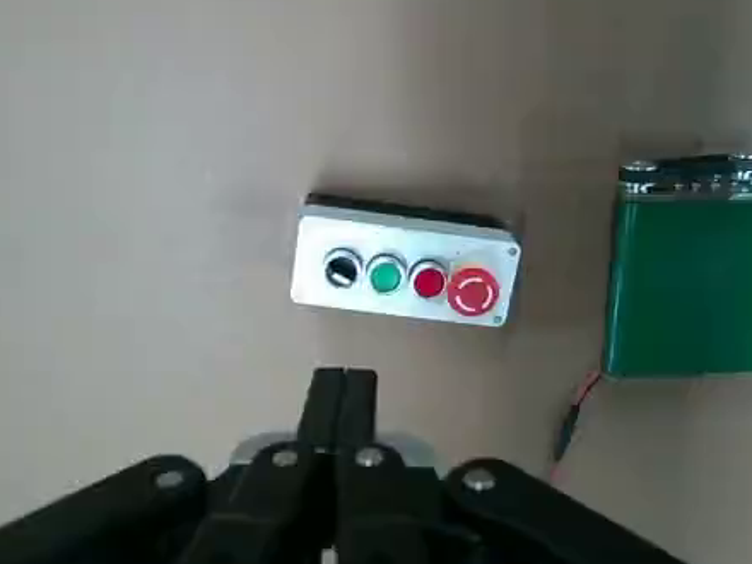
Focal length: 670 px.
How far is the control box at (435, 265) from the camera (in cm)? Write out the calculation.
Physical size ≈ 17.1 cm
Opposite edges: (295, 248), (516, 275)
Size in the image = √((516 - 295)² + (275 - 248)²) = 223 px
Depth = focal length · physical size / size in the image = 670 · 17.1 / 223 = 51.4 cm
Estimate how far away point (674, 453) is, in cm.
64.7
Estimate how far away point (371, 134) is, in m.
0.55
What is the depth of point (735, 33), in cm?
54.4
